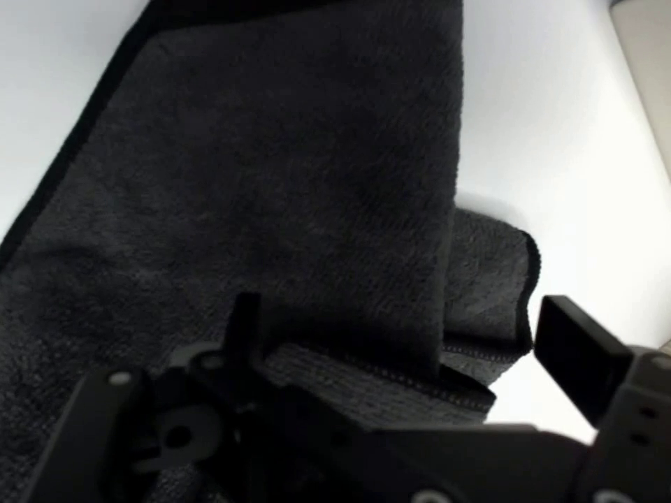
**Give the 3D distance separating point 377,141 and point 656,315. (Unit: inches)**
about 6.8 inches

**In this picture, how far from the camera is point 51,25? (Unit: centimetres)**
about 17.9 centimetres

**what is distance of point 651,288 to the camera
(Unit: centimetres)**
about 25.4 centimetres

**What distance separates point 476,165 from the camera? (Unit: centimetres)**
about 22.3 centimetres

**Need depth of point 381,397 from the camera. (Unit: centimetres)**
about 16.9 centimetres

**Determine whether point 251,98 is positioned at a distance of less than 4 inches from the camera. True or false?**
false

